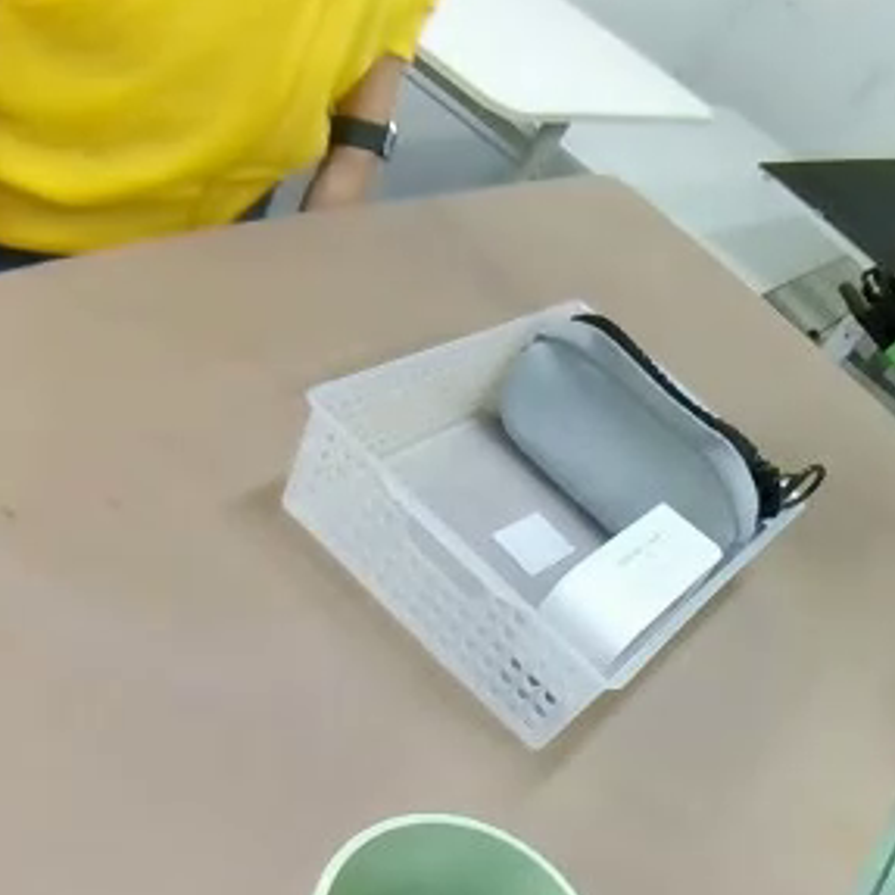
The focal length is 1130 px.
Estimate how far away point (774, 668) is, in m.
0.73
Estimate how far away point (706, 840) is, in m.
0.60
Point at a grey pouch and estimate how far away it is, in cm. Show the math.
Pixel: (609, 425)
Edge pixels: (517, 362), (758, 529)
Size in the image = sqrt((758 - 517)^2 + (529 - 362)^2) = 293 px
Real size ≈ 18.5 cm
Depth = focal length * real size / size in the image = 1130 * 18.5 / 293 = 71.3 cm
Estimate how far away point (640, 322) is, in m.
0.97
